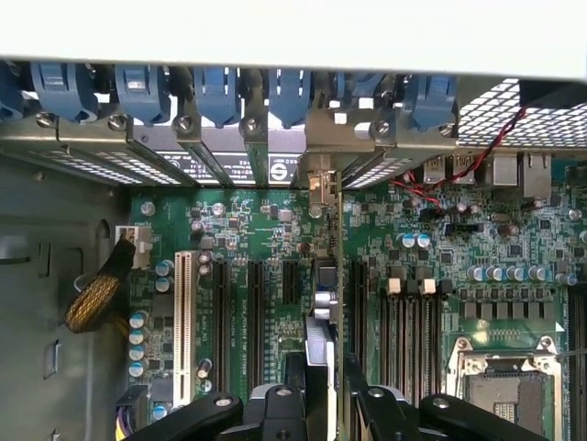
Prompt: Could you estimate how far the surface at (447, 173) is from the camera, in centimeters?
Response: The surface at (447, 173) lies at roughly 21.6 centimeters from the camera.

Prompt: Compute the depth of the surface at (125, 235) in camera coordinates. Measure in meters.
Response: The depth of the surface at (125, 235) is 0.190 meters.

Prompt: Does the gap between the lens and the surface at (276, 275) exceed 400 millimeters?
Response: no

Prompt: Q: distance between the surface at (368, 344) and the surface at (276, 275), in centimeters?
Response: The segment joining the surface at (368, 344) and the surface at (276, 275) has a length of 7.0 centimeters.

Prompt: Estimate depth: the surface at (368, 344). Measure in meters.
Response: Seen from the camera, the surface at (368, 344) lies at a depth of 0.220 meters.

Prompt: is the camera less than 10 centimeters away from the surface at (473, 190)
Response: no

